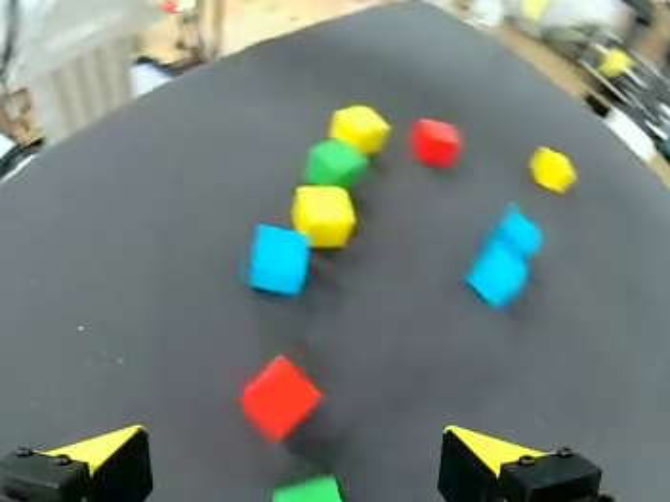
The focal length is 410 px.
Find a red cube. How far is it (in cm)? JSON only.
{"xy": [279, 399], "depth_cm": 19.6}
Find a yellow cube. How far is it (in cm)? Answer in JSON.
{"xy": [325, 218], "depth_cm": 25.6}
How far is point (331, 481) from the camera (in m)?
0.179
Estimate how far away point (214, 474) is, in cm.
19.9
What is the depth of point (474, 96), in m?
0.423
